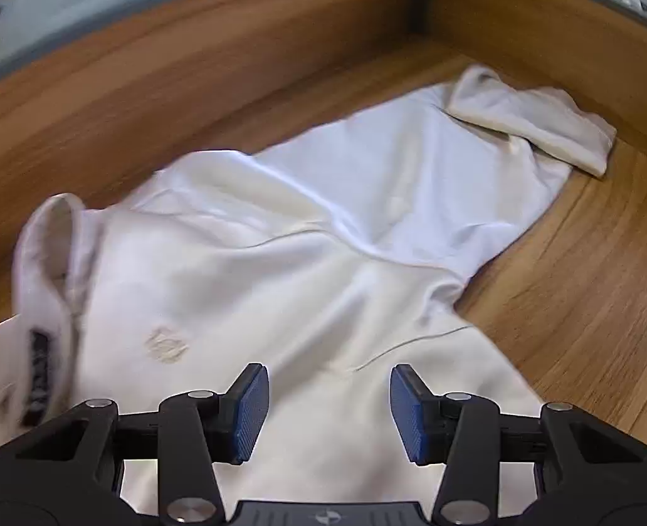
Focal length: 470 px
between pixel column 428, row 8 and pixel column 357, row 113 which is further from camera pixel column 428, row 8
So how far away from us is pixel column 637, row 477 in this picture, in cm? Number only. 5.9
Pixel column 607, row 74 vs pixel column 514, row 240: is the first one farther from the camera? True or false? True
